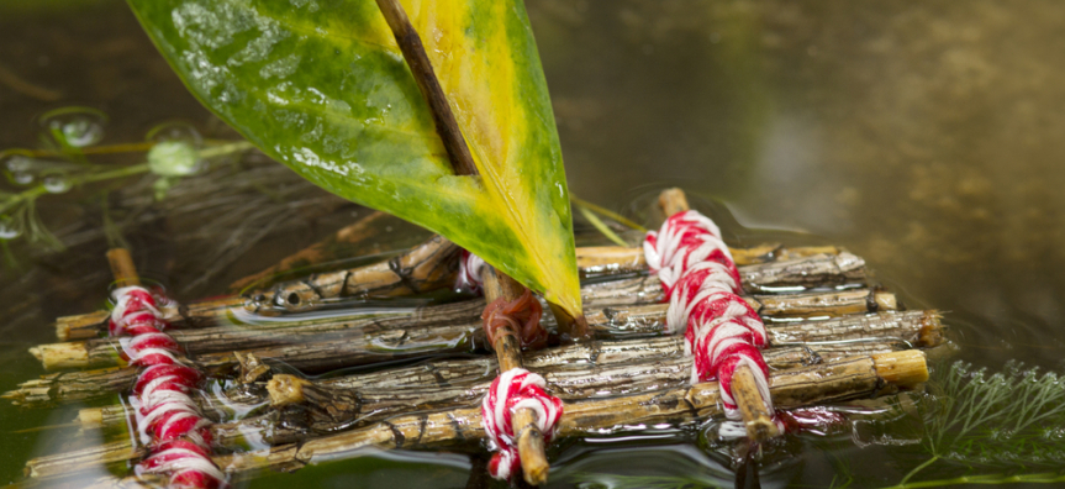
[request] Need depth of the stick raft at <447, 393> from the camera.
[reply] 6.5 inches.
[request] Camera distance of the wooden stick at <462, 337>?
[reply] 7.3 inches.
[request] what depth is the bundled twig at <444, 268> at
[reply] 7.9 inches.
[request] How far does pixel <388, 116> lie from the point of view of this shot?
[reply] 5.8 inches.
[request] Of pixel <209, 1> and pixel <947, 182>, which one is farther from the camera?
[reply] Pixel <947, 182>.
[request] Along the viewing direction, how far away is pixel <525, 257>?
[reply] 6.0 inches.
